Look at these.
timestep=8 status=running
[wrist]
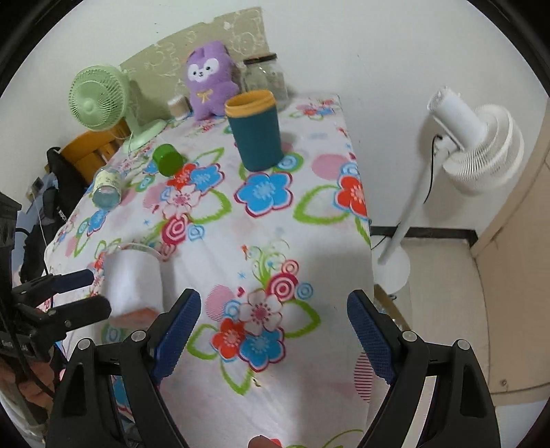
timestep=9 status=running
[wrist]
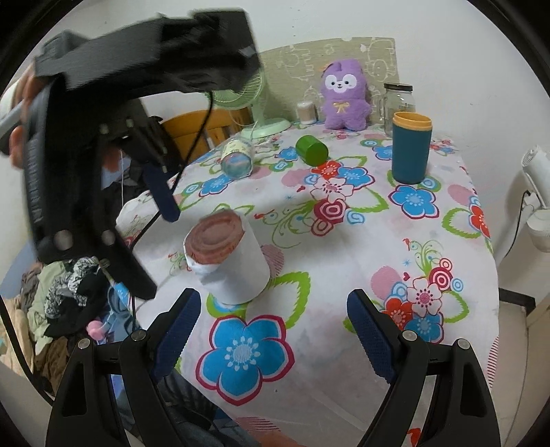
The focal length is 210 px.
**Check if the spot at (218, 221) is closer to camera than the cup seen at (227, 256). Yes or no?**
No.

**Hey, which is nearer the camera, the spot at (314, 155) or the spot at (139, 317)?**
The spot at (139, 317).

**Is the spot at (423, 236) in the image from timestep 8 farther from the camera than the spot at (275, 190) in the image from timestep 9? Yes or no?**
Yes.

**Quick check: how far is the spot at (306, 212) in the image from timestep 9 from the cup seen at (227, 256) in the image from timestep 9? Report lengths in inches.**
6 in.

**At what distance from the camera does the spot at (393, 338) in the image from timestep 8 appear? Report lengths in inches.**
3 in.

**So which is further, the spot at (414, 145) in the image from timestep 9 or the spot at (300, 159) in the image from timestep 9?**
The spot at (300, 159) in the image from timestep 9.

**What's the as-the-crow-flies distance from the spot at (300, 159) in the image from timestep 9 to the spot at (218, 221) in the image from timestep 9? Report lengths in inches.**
11 in.

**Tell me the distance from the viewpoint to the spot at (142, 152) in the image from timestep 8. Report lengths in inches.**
18 in.

